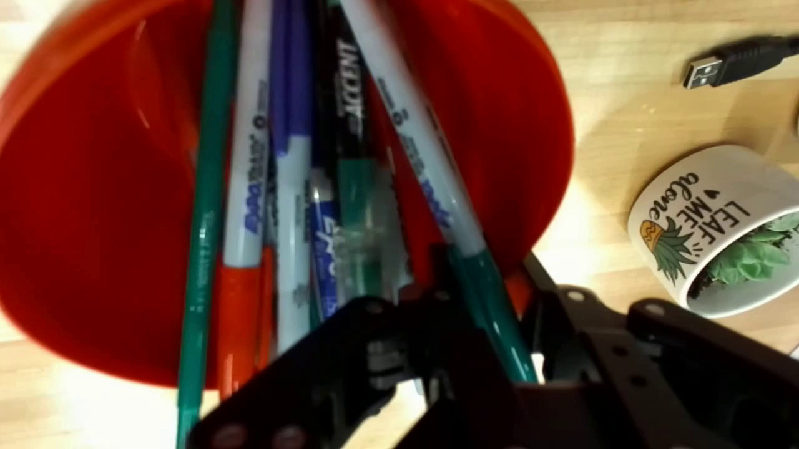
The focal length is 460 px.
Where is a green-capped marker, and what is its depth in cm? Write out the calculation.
Location: (418, 143)
Edge pixels: (425, 196), (462, 181)
Span in the image = √((462 - 425)² + (196 - 181)²) = 40 px
Real span ≈ 1.2 cm
Depth = focal length · real span / span in the image = 460 · 1.2 / 40 = 13.8 cm
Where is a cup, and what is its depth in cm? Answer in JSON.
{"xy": [80, 249], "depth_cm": 14.2}
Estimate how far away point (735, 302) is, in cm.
25.1
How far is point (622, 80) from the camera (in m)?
0.20
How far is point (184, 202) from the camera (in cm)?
17.2
